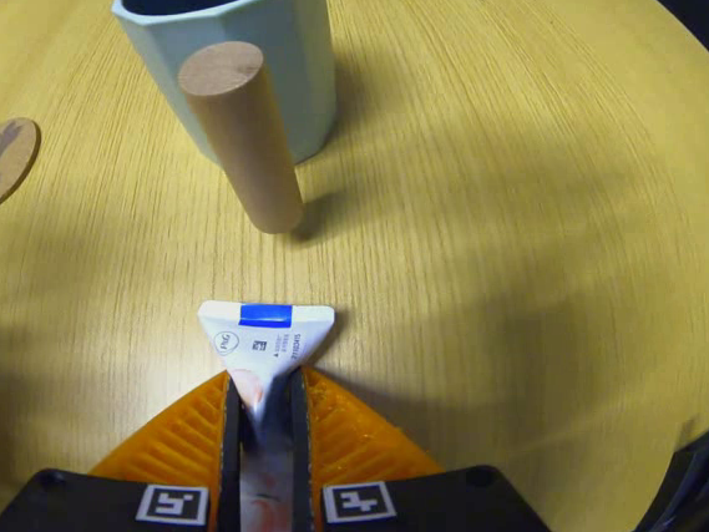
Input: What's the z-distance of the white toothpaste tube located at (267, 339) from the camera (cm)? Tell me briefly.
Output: In camera coordinates, the white toothpaste tube located at (267, 339) has a depth of 14.0cm.
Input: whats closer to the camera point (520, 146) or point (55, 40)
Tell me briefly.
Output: Looking at point (520, 146) and point (55, 40), the camera sits closer to point (520, 146).
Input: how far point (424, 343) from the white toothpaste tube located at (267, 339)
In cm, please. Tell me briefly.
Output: From point (424, 343) to the white toothpaste tube located at (267, 339) it is 5.9cm.
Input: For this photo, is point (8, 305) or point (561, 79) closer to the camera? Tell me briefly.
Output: Measured from the camera, the closer of point (8, 305) and point (561, 79) is point (8, 305).
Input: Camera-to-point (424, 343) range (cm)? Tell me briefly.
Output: The depth of point (424, 343) is 15.0cm.
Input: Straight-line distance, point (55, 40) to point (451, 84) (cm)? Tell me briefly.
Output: Point (451, 84) lies at a distance from point (55, 40) of about 33.1cm.
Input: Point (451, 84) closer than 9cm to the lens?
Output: No.
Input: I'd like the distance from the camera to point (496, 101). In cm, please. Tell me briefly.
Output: The estimated depth of point (496, 101) from the camera is 18.8cm.
